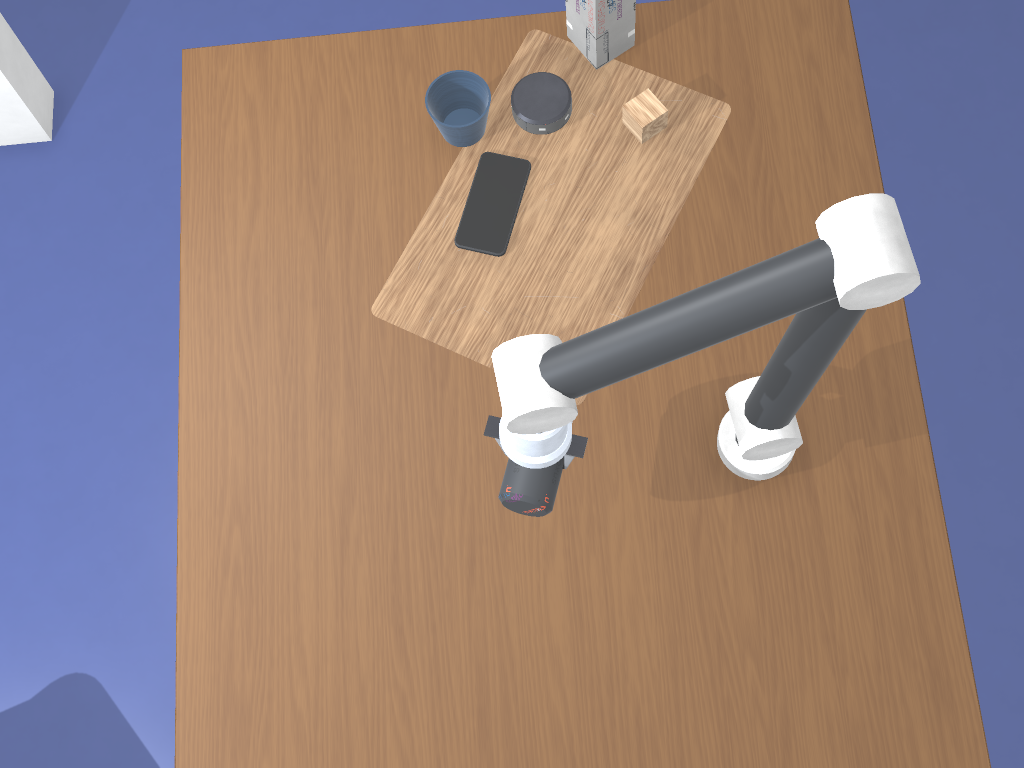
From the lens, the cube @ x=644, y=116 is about 6 ft away.
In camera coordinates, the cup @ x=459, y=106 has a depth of 7 ft.
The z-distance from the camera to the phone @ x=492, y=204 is 6 ft.
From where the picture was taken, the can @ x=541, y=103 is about 6 ft away.
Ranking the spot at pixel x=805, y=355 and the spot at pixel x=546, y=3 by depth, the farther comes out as the spot at pixel x=546, y=3.
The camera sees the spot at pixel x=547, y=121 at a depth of 6 ft.
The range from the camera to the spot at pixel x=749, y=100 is 7 ft.
